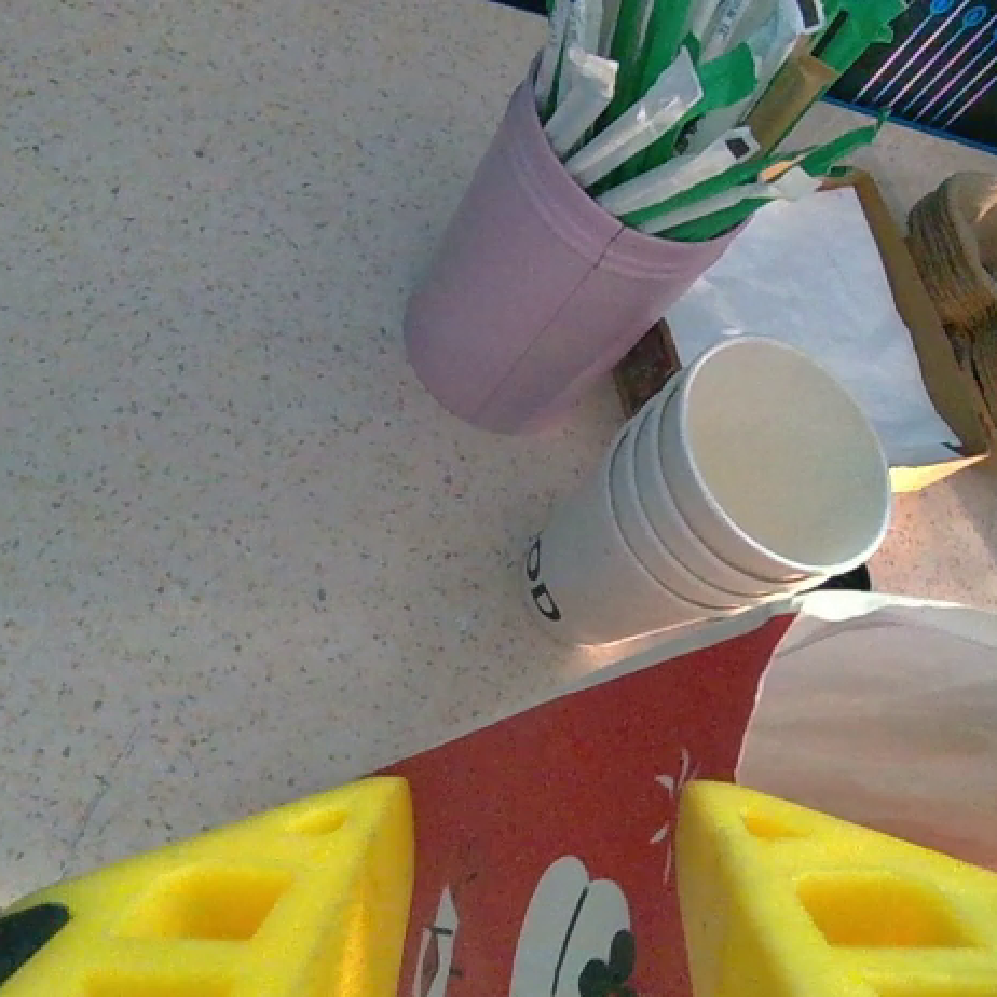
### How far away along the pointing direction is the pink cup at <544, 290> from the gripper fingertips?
approximately 27.0 centimeters

